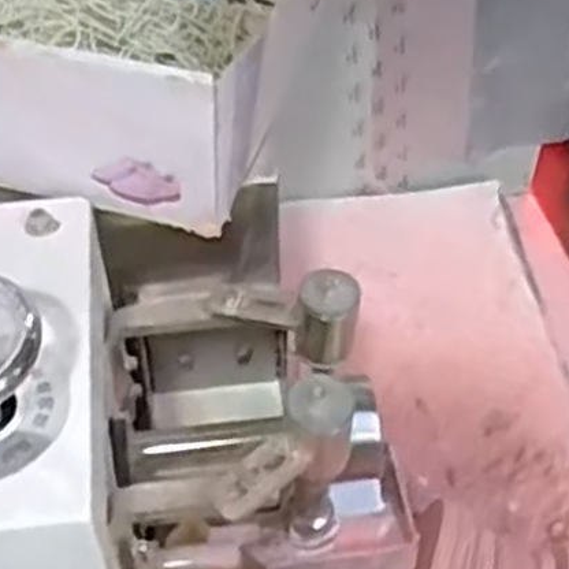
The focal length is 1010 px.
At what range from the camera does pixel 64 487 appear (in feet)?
1.199

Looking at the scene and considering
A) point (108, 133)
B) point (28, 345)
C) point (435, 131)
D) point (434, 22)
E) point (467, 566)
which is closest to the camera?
point (28, 345)

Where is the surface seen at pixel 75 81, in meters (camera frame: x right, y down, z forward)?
(-0.088, -0.086, 0.426)

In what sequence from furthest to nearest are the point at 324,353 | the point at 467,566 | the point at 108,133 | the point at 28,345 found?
the point at 467,566, the point at 324,353, the point at 108,133, the point at 28,345

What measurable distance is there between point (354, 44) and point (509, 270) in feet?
0.689

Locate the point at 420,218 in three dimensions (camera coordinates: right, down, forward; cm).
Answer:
(11.1, -5.4, 83.1)

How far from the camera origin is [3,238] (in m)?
0.455

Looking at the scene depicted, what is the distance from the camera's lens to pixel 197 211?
463mm

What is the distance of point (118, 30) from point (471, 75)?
0.360 metres

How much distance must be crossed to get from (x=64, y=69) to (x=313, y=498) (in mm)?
225

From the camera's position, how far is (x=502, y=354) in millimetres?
736

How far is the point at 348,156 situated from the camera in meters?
0.815

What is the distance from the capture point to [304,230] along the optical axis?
0.825 m

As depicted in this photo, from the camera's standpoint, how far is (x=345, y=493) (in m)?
0.527

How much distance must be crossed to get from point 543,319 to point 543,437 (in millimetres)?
112

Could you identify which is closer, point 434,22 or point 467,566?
point 467,566

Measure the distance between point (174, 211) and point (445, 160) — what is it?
1.371 ft

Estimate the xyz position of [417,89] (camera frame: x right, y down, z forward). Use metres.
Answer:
(0.102, -0.149, 0.776)

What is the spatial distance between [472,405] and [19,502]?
41.7 centimetres

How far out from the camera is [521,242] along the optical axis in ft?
2.688

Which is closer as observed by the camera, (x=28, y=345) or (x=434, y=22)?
(x=28, y=345)

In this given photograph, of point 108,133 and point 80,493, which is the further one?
point 108,133

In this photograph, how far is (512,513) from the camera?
0.658 m
